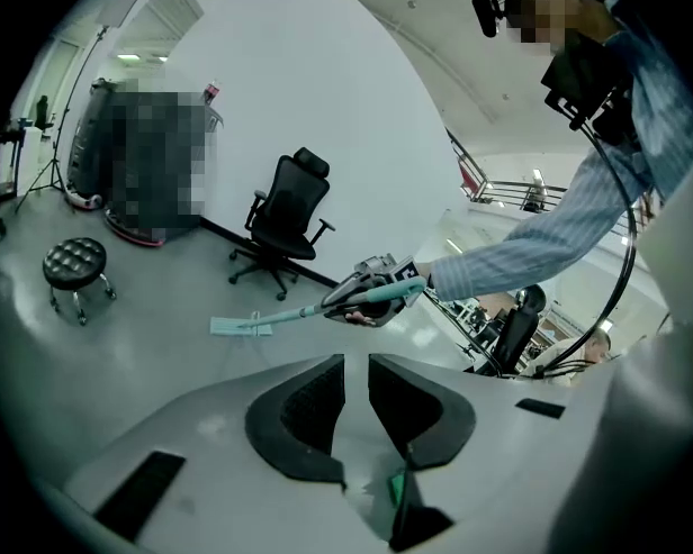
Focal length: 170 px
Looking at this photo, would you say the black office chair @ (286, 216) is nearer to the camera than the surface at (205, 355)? no
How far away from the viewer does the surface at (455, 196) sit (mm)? 1820 millimeters
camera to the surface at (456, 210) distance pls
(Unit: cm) 383.0 centimeters
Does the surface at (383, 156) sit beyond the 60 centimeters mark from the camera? yes
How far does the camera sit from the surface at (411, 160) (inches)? 60.1 inches
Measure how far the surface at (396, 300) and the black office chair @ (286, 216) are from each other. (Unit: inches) 56.8 inches
